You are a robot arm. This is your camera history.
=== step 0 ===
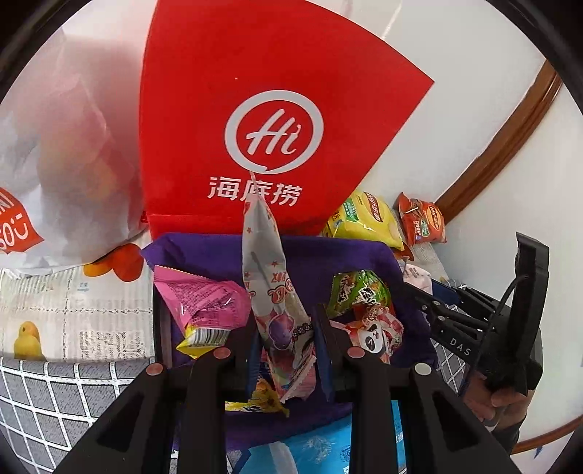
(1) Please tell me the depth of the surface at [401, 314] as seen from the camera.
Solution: 11.3 in
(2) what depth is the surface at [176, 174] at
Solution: 6.7 in
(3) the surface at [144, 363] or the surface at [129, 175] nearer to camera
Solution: the surface at [144, 363]
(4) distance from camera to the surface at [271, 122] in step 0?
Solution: 6.1 in
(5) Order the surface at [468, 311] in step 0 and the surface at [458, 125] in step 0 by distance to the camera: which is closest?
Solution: the surface at [468, 311] in step 0
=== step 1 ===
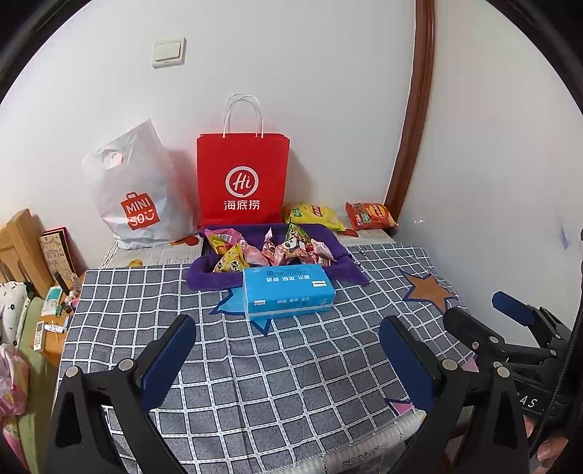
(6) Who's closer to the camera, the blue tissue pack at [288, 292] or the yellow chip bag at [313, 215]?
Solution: the blue tissue pack
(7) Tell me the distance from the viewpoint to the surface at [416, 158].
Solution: 26.1 in
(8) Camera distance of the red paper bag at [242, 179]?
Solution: 21.0 in
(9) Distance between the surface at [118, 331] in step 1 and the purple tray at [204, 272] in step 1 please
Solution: 8.3 in
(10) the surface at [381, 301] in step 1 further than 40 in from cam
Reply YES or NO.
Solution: NO
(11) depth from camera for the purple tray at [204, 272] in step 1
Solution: 16.7 in
